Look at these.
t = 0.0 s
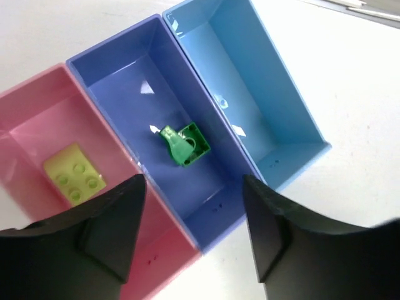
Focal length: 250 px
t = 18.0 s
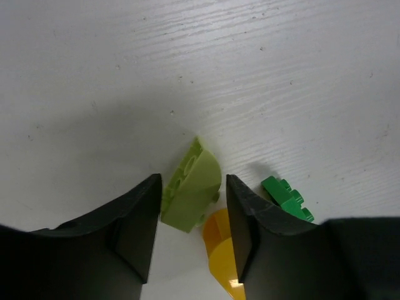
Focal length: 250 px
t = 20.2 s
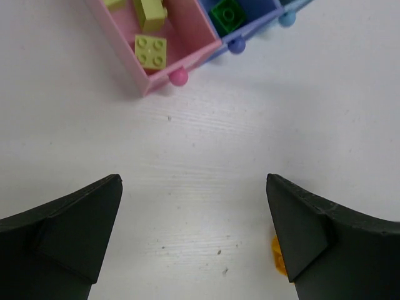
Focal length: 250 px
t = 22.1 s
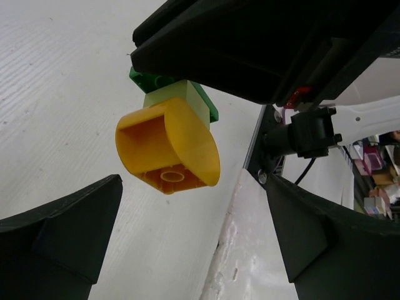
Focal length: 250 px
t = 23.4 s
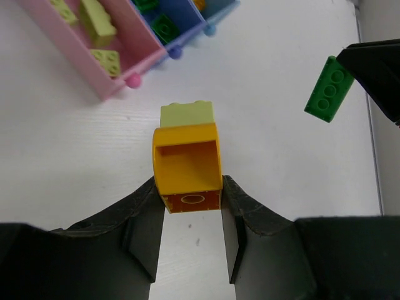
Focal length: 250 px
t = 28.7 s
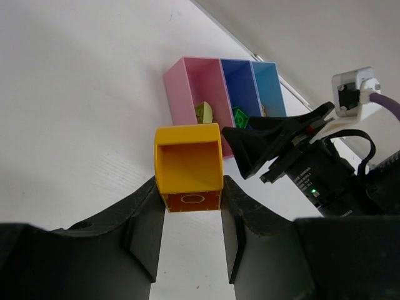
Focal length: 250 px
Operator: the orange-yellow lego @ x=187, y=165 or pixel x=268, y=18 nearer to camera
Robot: orange-yellow lego @ x=187, y=165
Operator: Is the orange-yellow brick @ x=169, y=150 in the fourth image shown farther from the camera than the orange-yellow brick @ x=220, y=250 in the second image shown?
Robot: no
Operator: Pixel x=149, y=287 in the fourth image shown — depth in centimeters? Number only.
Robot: 28.6
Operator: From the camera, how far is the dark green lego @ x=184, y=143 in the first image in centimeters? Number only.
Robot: 20.8
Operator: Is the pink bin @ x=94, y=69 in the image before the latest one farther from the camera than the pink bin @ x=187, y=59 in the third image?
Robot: yes
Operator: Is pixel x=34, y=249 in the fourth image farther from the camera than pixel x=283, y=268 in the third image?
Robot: no
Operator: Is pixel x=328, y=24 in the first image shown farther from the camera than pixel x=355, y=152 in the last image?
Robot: no
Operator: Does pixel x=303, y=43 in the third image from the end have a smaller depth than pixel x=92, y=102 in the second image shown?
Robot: yes
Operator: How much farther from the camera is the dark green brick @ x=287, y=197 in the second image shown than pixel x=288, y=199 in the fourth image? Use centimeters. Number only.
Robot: 3.0
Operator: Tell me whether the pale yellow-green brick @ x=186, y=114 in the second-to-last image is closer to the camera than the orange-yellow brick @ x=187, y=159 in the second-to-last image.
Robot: no
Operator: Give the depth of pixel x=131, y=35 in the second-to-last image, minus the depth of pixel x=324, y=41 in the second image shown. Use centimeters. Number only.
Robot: 14.9
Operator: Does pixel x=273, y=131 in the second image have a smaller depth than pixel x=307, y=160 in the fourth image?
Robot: yes
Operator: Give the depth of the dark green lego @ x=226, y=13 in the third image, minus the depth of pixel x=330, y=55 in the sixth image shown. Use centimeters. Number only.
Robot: -26.8
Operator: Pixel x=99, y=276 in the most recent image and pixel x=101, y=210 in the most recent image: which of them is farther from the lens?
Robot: pixel x=101, y=210 in the most recent image
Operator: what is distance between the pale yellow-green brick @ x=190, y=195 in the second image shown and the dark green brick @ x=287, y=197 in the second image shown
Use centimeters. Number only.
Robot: 5.7
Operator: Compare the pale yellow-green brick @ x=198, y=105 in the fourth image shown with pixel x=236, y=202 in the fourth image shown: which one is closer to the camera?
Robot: pale yellow-green brick @ x=198, y=105 in the fourth image shown
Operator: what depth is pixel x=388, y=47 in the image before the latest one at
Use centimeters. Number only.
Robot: 20.2
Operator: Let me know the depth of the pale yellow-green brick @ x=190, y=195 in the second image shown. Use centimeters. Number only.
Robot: 13.2
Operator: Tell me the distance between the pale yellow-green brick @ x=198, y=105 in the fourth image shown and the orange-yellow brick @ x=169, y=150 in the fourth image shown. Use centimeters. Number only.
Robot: 4.2
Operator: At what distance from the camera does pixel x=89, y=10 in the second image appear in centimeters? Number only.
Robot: 12.7
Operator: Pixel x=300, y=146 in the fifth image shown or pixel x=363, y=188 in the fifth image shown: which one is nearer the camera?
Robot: pixel x=300, y=146 in the fifth image shown
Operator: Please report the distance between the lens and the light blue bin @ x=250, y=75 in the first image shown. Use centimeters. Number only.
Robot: 25.1
